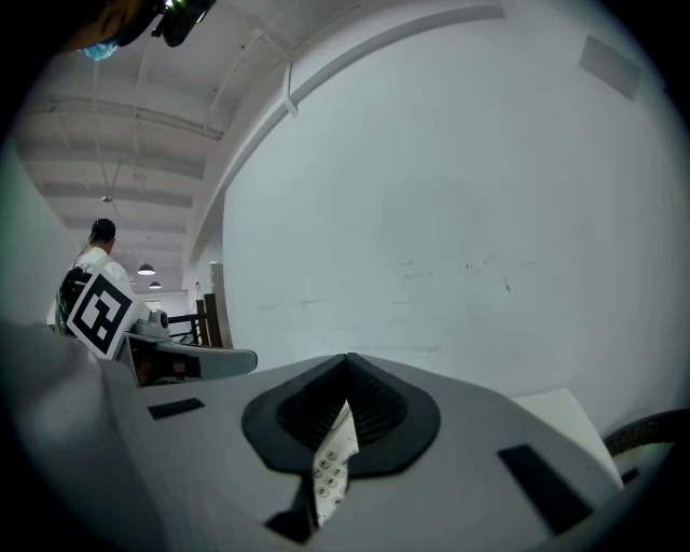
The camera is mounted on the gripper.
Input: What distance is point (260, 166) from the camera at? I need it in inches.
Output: 32.7in
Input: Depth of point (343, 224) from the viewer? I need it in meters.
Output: 0.478m
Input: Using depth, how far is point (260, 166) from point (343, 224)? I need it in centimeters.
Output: 82.6cm
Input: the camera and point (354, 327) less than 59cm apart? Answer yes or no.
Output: yes
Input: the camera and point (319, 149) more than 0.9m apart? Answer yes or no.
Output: no
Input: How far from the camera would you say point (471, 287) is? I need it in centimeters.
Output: 29.4cm
